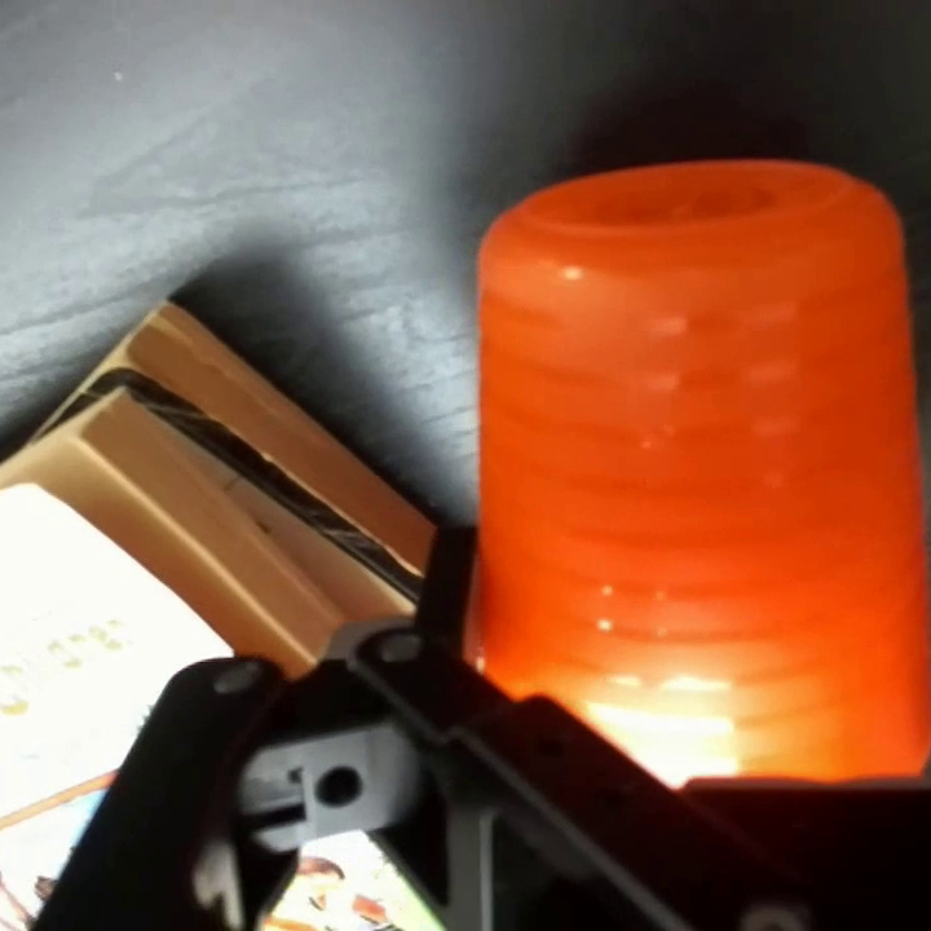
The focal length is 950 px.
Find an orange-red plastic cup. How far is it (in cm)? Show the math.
Pixel: (705, 586)
Endpoints: (480, 474), (919, 468)
Apparent size = sqrt((919 - 480)^2 + (474 - 468)^2) = 439 px
Real size: about 6.4 cm
Depth = focal length * real size / apparent size = 950 * 6.4 / 439 = 13.8 cm
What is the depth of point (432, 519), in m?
0.202
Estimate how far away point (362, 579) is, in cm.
18.3
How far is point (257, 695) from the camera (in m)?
0.106
